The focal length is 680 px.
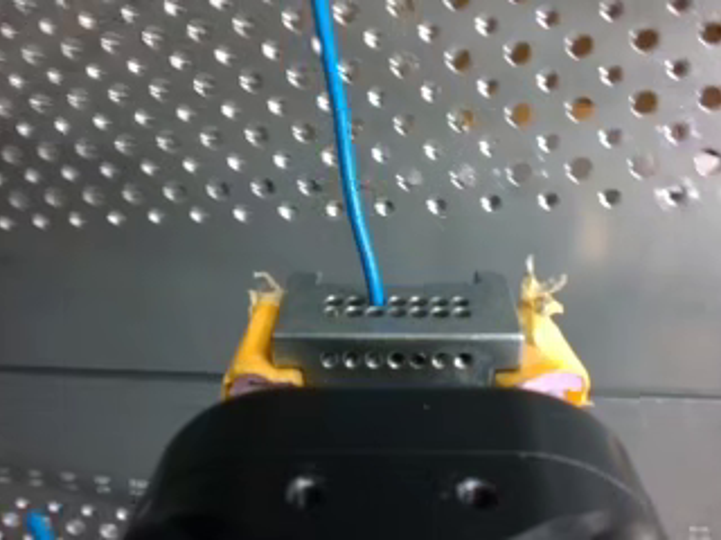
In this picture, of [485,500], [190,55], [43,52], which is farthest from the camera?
[43,52]

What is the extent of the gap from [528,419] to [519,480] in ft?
0.035

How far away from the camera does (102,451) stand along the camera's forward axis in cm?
35.2

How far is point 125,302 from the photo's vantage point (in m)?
0.333

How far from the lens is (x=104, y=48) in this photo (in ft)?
1.018

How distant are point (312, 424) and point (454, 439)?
1.8 cm

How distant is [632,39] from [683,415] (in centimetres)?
13.9

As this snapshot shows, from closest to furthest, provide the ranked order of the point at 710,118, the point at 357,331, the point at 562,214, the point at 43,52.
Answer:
the point at 357,331 < the point at 710,118 < the point at 562,214 < the point at 43,52

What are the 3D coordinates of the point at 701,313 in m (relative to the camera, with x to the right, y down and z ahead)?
(0.124, 0.016, 0.241)

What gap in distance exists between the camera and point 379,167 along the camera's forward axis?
0.909 ft

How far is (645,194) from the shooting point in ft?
0.794

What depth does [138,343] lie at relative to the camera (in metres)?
0.334

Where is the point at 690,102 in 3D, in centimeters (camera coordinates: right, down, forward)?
(11.5, -5.8, 23.2)

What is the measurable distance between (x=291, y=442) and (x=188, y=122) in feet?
0.810

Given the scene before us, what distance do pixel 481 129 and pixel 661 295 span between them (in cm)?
9.2

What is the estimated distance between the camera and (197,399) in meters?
0.327

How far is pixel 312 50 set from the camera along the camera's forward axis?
0.916 feet

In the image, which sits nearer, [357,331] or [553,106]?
[357,331]

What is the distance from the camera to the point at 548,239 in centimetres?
25.7

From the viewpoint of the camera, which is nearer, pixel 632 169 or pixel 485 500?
pixel 485 500

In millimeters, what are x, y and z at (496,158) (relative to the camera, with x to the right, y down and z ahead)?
(52, -43, 259)

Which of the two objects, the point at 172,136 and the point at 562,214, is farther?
the point at 172,136

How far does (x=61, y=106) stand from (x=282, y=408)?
0.285 meters
